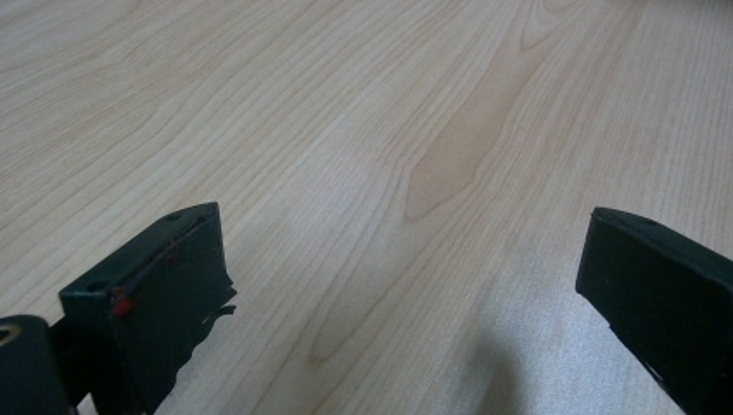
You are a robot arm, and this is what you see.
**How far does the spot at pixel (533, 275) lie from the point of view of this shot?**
approximately 12.8 cm

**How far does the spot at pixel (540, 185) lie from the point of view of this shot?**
approximately 14.9 cm

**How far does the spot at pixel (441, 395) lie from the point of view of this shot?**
approximately 10.7 cm

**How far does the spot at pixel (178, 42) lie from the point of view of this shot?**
approximately 20.8 cm

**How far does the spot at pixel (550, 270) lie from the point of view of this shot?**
approximately 12.9 cm

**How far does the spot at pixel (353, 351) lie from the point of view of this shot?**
approximately 11.4 cm

